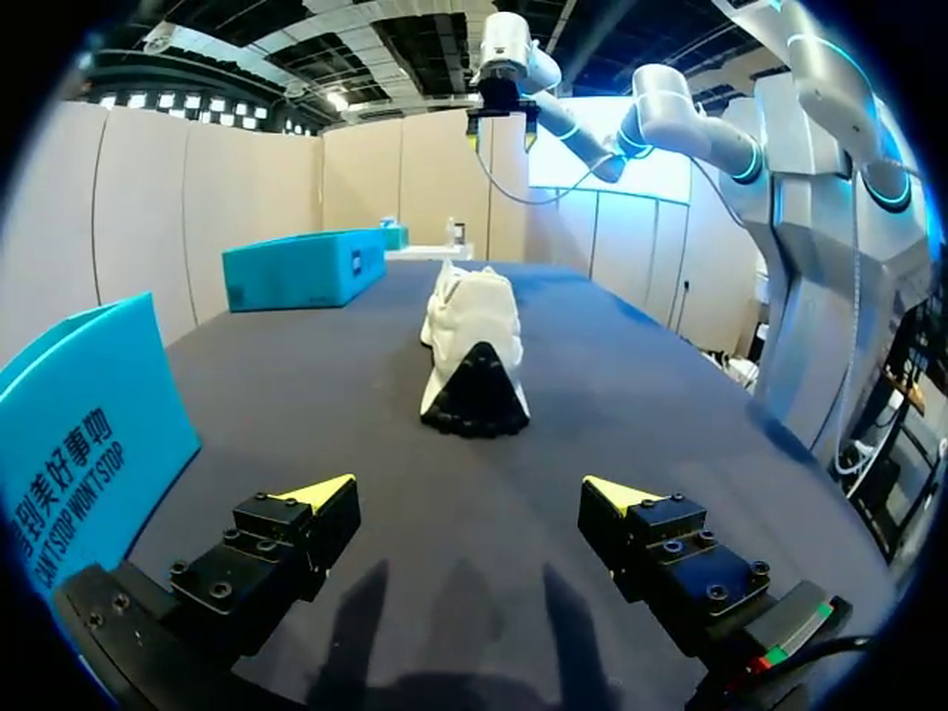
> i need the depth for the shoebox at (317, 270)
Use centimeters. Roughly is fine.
53 centimeters
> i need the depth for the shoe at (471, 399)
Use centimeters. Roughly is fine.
23 centimeters
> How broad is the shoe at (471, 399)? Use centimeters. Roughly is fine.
7 centimeters
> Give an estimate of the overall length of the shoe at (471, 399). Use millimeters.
125 millimeters
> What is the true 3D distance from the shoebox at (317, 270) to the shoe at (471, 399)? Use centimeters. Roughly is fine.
46 centimeters
